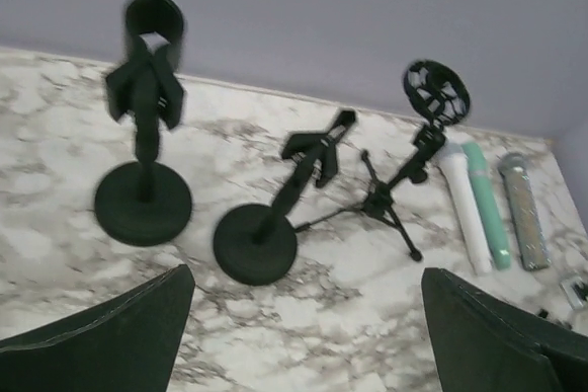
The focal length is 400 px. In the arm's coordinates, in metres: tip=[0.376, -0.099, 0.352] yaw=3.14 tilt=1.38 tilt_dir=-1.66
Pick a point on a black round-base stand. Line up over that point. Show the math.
Black round-base stand: pixel (140, 223)
Spot straight below the gripper: (193, 382)
Offset right in the picture ≈ -0.085 m
Offset up in the picture ≈ 0.163 m
Picture right, in the arm's axes = (cos(yaw), sin(yaw)) = (cos(3.14), sin(3.14)) = (-1.000, 0.002)
Picture up, in the arm's axes = (-sin(yaw), cos(yaw)) = (-0.002, -1.000)
Move = offset right · picture right + offset up · picture up = -0.085 · (-1.000, 0.002) + 0.163 · (-0.002, -1.000) = (0.085, -0.163) m
Target = tip + move = (0.376, -0.099) + (0.085, -0.163) = (0.461, -0.262) m
Distance to move = √(0.085² + (-0.163)²) = 0.184 m
Lined up before the move (within 0.02 m)? 0.184 ≥ 0.02, so no
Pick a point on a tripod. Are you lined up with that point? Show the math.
Tripod: pixel (435, 89)
Spot straight below the gripper: (193, 382)
Offset right in the picture ≈ 0.206 m
Offset up in the picture ≈ 0.313 m
Picture right, in the arm's axes = (cos(yaw), sin(yaw)) = (cos(3.14), sin(3.14)) = (-1.000, 0.002)
Picture up, in the arm's axes = (-sin(yaw), cos(yaw)) = (-0.002, -1.000)
Move = offset right · picture right + offset up · picture up = 0.206 · (-1.000, 0.002) + 0.313 · (-0.002, -1.000) = (-0.207, -0.313) m
Target = tip + move = (0.376, -0.099) + (-0.207, -0.313) = (0.169, -0.412) m
Distance to move = √((-0.207)² + (-0.313)²) = 0.375 m
Lined up (within 0.02 m)? 0.375 ≥ 0.02, so no
